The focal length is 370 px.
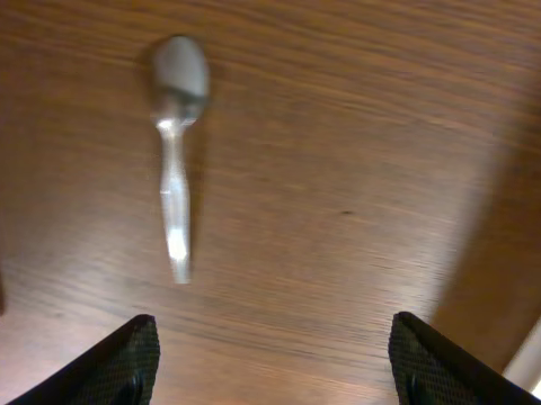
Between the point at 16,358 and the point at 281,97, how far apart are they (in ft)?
0.886

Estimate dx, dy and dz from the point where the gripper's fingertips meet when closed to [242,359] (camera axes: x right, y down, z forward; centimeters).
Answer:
(-1.9, 7.2, 15.2)

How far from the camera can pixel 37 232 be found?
22.1 centimetres

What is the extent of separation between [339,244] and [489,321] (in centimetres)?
10.5

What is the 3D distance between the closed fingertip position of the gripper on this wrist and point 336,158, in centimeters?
11.1

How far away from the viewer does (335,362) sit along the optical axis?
0.789ft

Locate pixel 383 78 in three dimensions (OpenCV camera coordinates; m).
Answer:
(0.053, -0.058, 0.168)

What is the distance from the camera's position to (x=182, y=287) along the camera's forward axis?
0.746 feet

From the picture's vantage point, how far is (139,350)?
0.273 ft

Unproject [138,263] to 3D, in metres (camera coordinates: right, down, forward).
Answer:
(-0.080, 0.037, 0.223)

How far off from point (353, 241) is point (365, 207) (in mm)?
21

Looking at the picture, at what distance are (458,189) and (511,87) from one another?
0.053 meters

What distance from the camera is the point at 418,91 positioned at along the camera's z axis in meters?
0.169

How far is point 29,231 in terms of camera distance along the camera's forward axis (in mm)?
222

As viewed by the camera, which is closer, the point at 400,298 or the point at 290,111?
the point at 290,111

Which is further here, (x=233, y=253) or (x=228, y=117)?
(x=233, y=253)

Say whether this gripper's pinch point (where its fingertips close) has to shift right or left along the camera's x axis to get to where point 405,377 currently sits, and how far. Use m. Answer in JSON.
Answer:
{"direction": "right", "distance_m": 0.031}

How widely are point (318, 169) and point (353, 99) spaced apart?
3.8 cm

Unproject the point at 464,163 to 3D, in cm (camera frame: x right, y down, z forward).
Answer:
(9.7, -1.9, 17.9)

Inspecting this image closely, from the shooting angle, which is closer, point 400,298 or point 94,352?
point 94,352

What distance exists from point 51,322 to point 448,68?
28.5 centimetres

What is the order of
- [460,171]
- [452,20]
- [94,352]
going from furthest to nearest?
[460,171]
[452,20]
[94,352]

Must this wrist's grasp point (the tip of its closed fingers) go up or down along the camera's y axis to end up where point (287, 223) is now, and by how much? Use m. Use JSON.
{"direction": "up", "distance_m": 0.022}

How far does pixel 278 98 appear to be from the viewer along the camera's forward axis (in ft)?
0.578

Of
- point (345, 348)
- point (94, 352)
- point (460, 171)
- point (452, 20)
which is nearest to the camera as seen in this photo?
point (94, 352)

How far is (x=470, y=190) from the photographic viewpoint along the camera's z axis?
18.5 cm

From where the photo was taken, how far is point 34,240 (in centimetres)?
22.4
